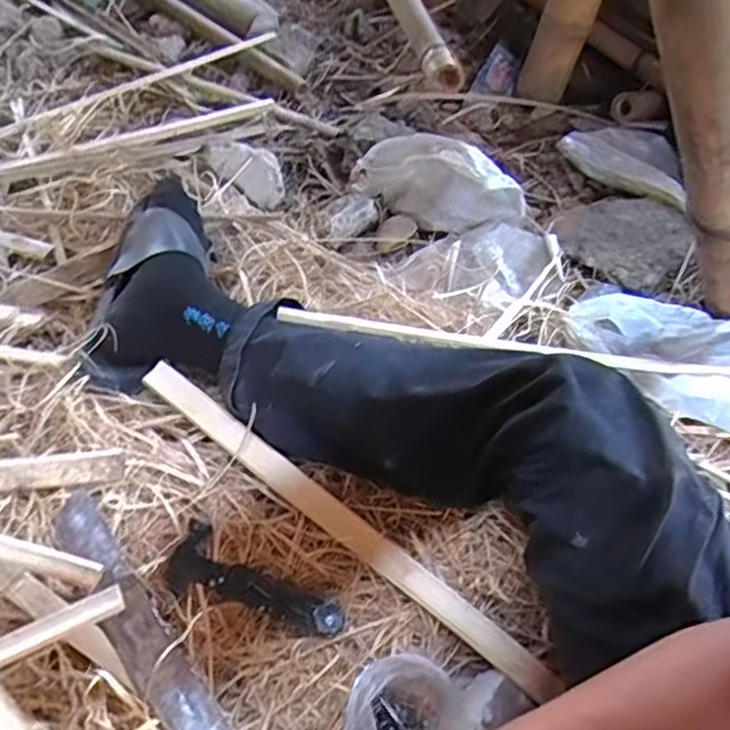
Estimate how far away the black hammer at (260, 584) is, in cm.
55.8
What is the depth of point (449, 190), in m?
0.838
